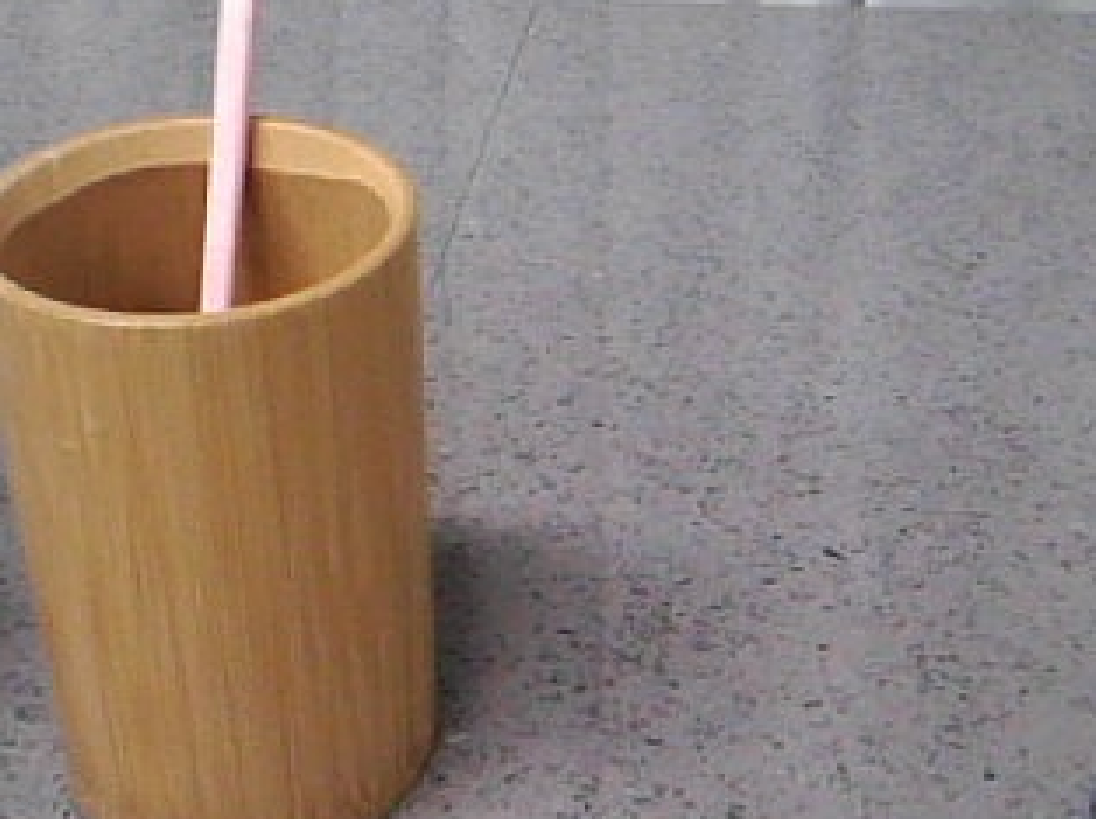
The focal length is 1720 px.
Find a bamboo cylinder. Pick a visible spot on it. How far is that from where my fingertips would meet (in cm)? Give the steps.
Where the fingertips would meet: at (533, 786), depth ≈ 11.7 cm
Bamboo cylinder: at (215, 467), depth ≈ 29.1 cm
Forward = object depth - fingertip depth = 29.1 - 11.7 = 17.4 cm
Right of the fingertips ≈ -4.9 cm
Down from the fingertips ≈ -0.6 cm
Straight-line distance = √(forward² + right² + down²) = √(17.4² + (-4.9)² + (-0.6)²) = 18.1 cm
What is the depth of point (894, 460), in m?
0.456
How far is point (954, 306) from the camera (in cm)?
52.0
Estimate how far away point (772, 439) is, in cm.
46.5
